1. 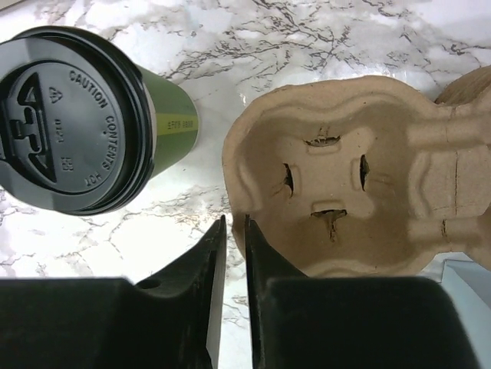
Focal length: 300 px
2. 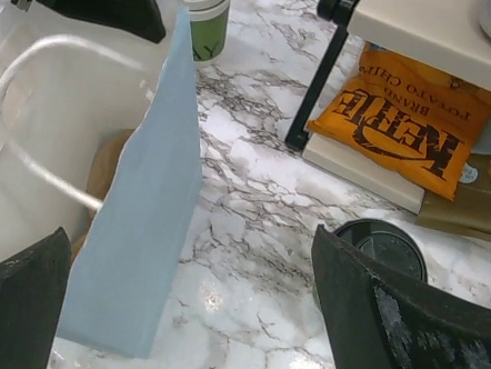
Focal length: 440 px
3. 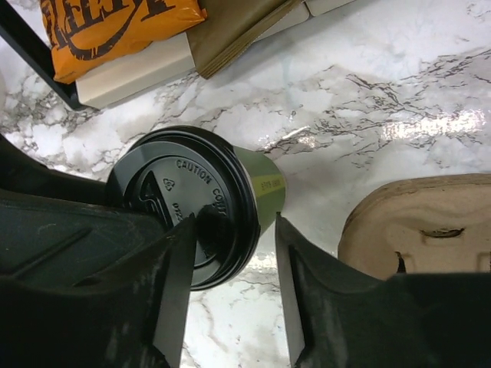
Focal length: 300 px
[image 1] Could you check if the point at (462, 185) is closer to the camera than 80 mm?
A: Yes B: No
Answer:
B
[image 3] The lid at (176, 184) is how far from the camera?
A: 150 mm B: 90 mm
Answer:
A
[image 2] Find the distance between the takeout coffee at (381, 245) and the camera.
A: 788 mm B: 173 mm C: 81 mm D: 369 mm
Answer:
D
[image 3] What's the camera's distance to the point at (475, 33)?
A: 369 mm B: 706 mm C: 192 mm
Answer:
C
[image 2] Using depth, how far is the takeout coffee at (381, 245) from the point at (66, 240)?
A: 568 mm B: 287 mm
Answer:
B
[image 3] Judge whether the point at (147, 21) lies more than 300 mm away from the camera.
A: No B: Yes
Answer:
A
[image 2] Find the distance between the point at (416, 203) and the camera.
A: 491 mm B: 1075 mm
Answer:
A
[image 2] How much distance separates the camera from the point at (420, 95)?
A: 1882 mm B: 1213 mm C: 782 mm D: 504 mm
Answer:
D
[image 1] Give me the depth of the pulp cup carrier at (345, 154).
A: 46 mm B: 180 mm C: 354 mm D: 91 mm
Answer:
B
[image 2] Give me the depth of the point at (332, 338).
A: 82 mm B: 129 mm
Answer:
B
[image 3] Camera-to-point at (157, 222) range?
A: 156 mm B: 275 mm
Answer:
A
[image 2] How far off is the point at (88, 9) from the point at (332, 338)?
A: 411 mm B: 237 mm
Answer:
B
